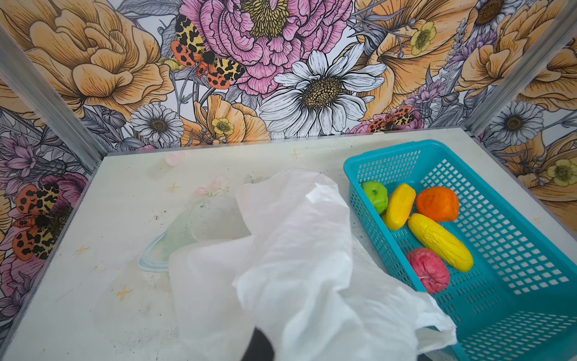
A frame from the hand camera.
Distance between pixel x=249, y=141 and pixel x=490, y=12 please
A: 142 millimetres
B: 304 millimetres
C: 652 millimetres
C
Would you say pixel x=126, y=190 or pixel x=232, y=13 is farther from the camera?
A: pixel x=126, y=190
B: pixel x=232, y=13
A
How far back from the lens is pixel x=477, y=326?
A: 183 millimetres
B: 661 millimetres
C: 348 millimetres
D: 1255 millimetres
C
